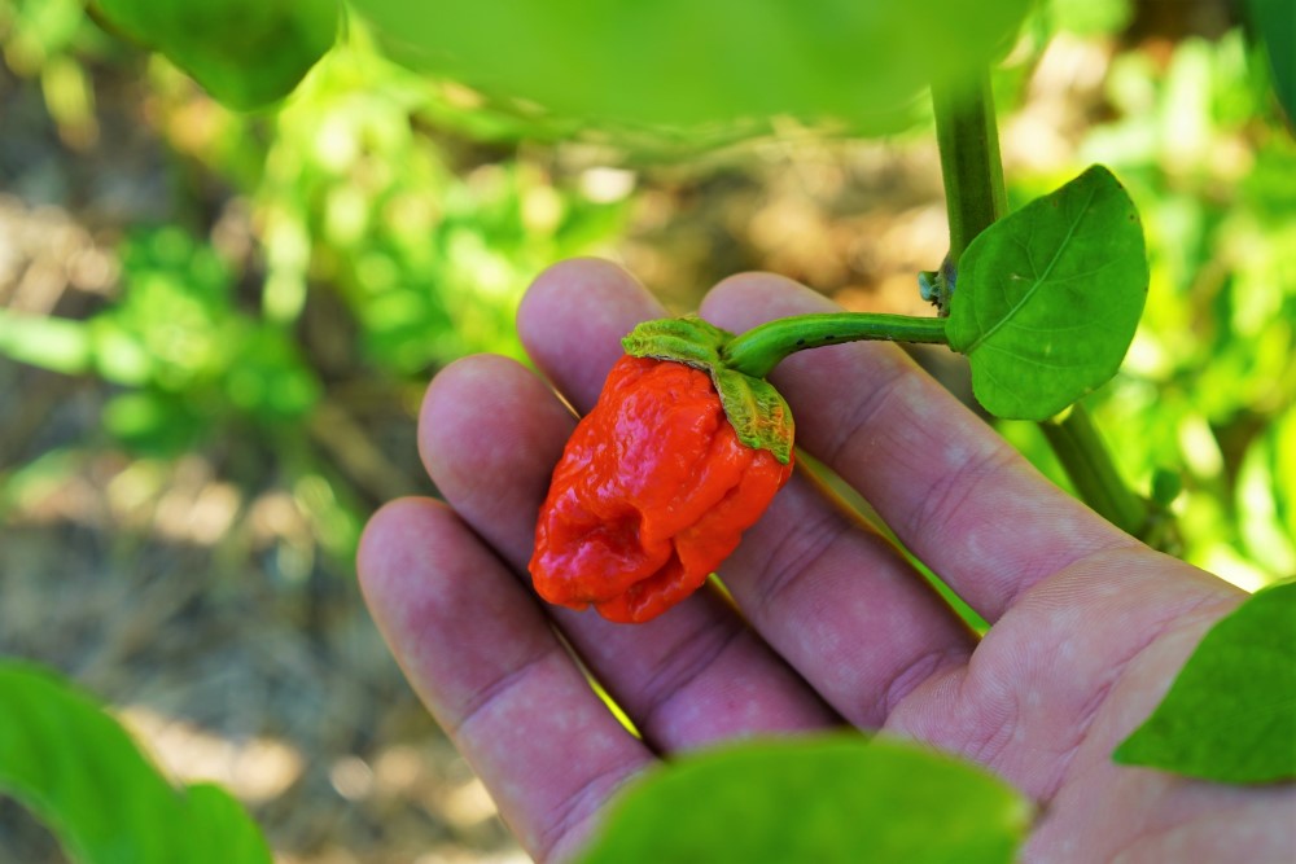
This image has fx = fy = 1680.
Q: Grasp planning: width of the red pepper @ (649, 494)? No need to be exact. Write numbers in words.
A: Three centimetres
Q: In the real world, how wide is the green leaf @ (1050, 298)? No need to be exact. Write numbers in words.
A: Three centimetres
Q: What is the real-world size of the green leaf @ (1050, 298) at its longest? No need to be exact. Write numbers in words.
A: Four centimetres
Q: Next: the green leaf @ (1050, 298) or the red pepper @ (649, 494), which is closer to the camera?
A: The green leaf
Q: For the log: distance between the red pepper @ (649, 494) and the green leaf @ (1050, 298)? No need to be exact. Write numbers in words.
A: Eight centimetres
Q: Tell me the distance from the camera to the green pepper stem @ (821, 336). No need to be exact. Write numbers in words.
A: Twenty-seven centimetres
